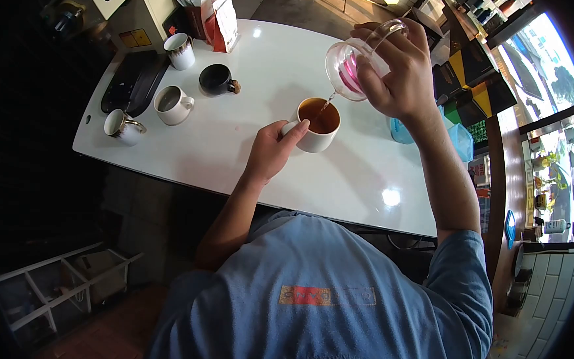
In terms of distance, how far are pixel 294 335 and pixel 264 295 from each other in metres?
0.057

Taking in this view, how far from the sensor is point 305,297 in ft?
0.599

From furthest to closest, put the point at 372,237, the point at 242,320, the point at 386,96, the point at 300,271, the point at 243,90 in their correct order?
the point at 372,237
the point at 243,90
the point at 300,271
the point at 386,96
the point at 242,320

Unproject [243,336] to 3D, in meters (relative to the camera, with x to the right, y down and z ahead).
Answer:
(-0.039, 0.141, 0.139)

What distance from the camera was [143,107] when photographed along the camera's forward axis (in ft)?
1.443

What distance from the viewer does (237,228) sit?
339 millimetres

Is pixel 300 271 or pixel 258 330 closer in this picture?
pixel 258 330

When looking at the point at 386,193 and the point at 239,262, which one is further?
the point at 386,193

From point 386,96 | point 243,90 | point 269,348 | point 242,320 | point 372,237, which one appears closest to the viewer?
point 269,348

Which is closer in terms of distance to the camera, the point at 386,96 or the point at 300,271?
the point at 386,96

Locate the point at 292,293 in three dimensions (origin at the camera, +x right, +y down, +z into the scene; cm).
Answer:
(0.6, 12.0, 18.9)

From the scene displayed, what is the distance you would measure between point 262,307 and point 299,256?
9.8cm

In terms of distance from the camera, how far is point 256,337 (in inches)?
5.44

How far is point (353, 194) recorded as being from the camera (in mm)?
498

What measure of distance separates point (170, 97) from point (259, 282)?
0.494m

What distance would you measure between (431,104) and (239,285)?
0.300 meters

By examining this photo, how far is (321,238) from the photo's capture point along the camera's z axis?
315 mm

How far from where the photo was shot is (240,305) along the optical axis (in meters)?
0.172

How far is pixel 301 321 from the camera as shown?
155 mm

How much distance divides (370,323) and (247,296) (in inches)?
5.11

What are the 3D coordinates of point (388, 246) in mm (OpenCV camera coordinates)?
(825, 535, 1436)

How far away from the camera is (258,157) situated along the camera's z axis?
1.025ft

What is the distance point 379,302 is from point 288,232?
0.626 ft
